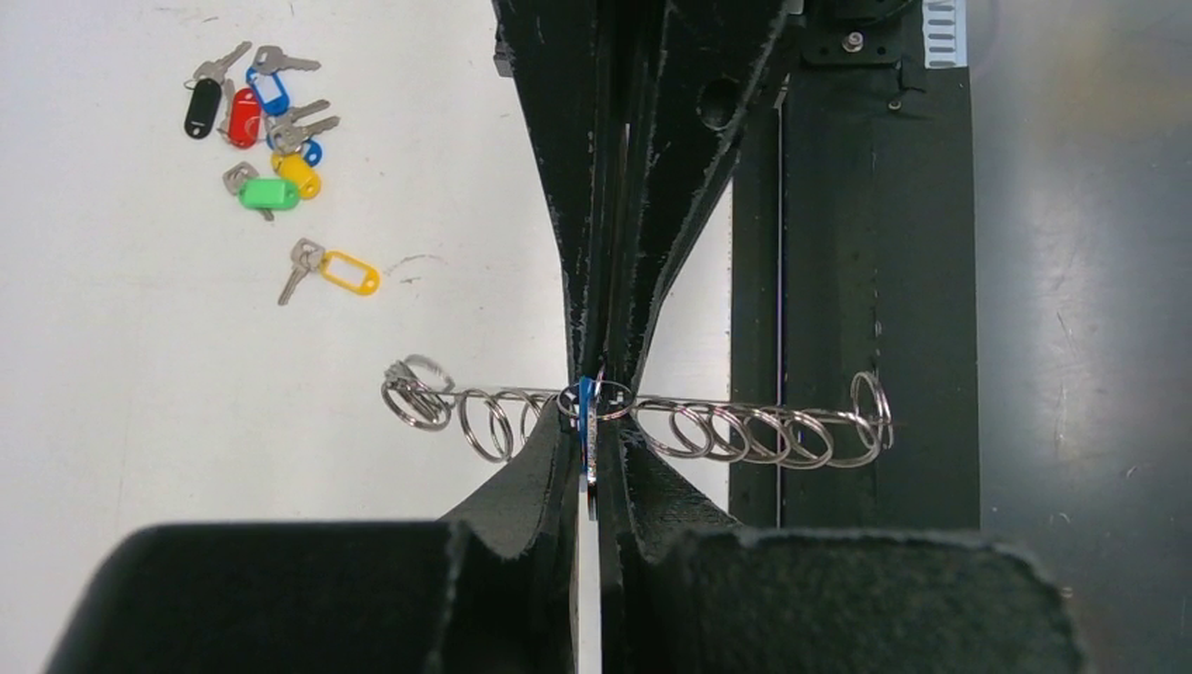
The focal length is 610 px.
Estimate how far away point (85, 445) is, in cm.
45.6
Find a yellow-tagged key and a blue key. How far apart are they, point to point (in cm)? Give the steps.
Yellow-tagged key: at (340, 267), depth: about 45.3 cm
Blue key: at (266, 84), depth: about 46.9 cm
Offset in the image plane: about 15.9 cm
Depth offset = 46.9 - 45.3 = 1.6 cm
Total distance = sqrt(offset in the image plane^2 + depth offset^2) = sqrt(15.9^2 + 1.6^2) = 16.0 cm
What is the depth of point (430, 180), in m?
0.46
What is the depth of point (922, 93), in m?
0.43
